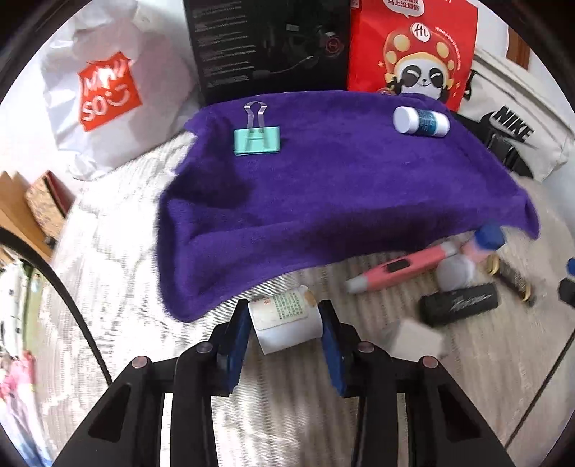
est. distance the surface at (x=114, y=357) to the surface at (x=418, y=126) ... 38 centimeters
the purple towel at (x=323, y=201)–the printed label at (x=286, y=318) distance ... 10 centimeters
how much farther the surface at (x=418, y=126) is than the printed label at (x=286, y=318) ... 11 centimeters
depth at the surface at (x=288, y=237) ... 11 centimeters
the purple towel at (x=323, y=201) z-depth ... 16 centimeters
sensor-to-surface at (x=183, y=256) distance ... 11 centimeters
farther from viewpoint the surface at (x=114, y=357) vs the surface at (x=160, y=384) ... The surface at (x=114, y=357)
